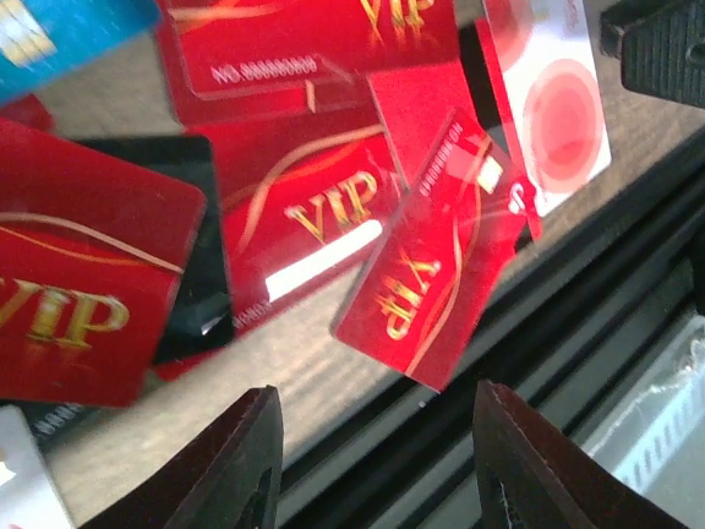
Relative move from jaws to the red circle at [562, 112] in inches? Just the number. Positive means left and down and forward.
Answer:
-2.9, -1.5, 4.8
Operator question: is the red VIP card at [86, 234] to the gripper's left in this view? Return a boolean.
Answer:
true
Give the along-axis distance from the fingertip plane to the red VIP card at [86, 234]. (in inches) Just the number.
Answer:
0.8
